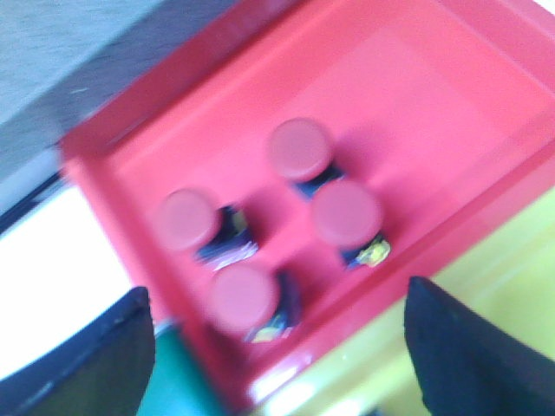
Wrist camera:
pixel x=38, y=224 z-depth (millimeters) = 358
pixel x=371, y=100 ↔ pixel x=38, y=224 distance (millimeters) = 287
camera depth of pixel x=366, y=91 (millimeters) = 322
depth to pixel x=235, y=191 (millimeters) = 324
